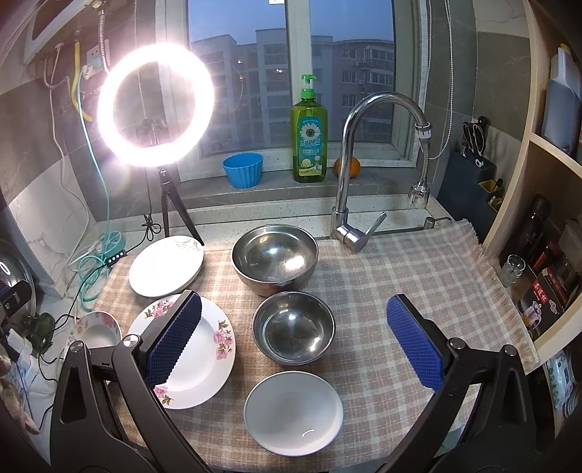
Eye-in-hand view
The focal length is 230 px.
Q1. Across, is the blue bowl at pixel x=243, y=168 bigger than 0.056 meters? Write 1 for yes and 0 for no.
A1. 1

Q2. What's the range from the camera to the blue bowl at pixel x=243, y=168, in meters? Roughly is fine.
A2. 0.54 meters.

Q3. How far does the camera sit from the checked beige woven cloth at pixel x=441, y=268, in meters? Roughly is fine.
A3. 0.40 meters.

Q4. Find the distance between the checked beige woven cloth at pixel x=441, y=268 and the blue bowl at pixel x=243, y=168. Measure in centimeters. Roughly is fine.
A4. 52 centimeters.

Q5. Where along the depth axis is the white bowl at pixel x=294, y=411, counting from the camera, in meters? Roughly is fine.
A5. 0.22 meters.

